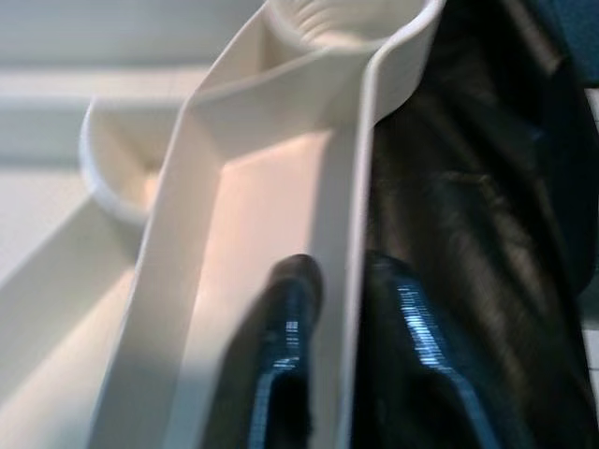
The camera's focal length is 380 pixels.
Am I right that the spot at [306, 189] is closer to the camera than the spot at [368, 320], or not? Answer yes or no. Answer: no
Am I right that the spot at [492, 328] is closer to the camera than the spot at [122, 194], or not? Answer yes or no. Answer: yes
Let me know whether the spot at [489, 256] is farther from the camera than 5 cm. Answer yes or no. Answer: yes
